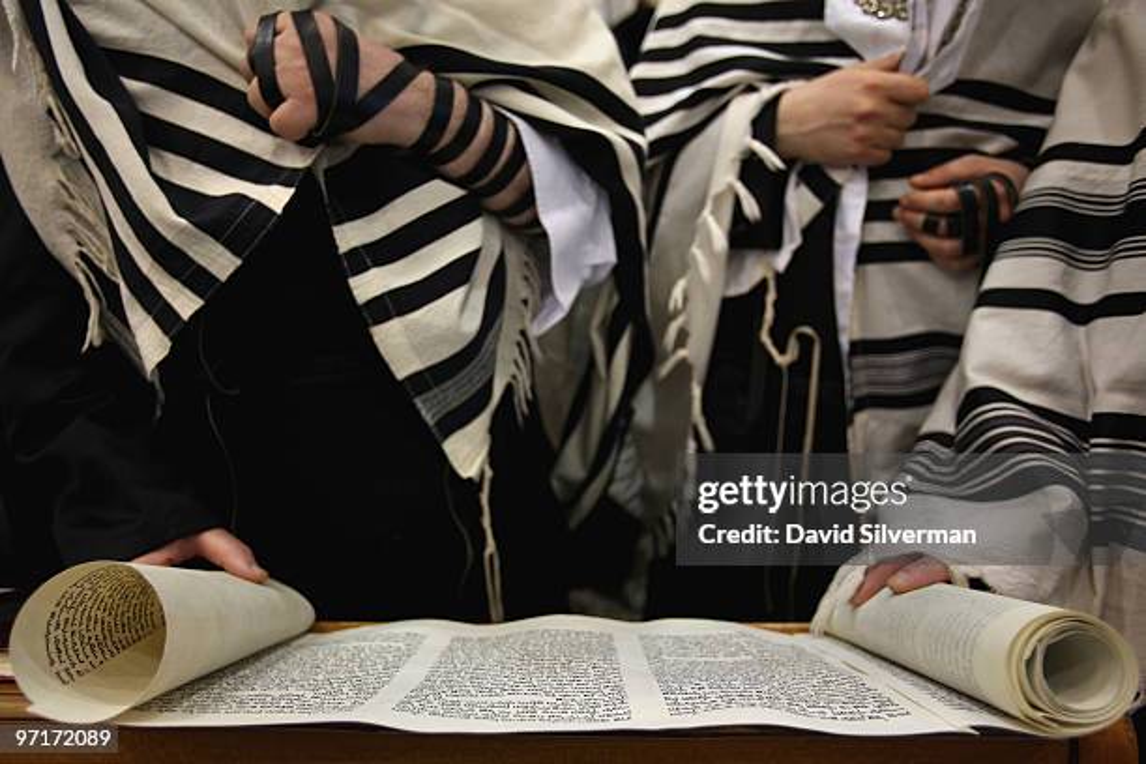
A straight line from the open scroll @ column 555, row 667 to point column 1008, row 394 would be 380 millimeters long.
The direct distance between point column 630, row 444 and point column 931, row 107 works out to 389 millimeters.
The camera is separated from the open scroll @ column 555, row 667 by 969 millimeters.
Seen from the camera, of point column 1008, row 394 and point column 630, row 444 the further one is point column 630, row 444.
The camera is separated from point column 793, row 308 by 1233 millimeters.
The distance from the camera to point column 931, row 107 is 1200 millimeters.
